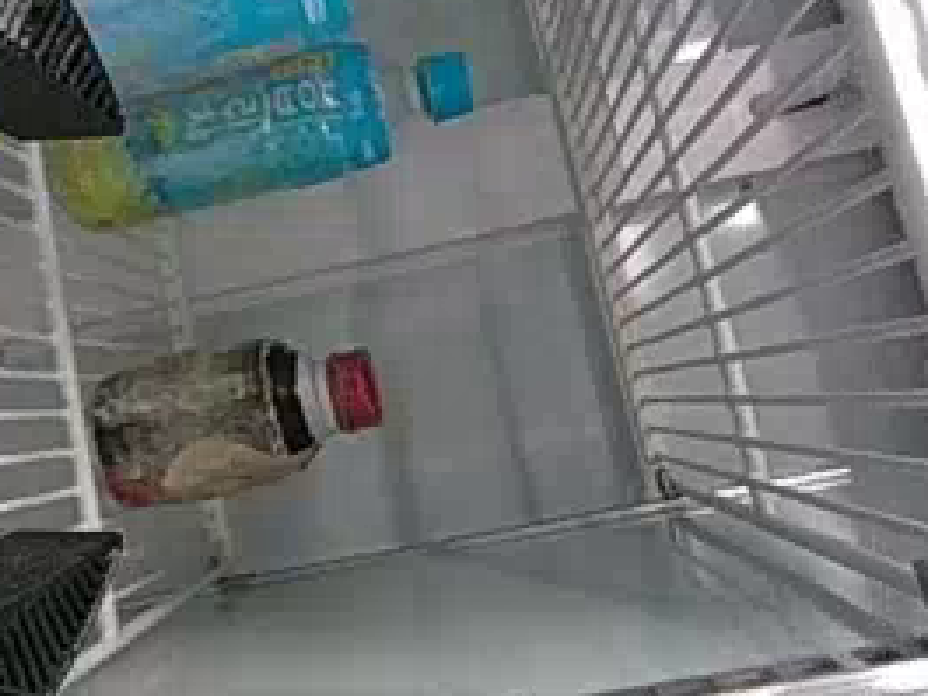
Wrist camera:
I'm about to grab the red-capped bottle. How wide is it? 6.4 cm.
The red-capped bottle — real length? 12.9 cm.
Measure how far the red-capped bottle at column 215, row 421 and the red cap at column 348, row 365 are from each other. 6.3 cm.
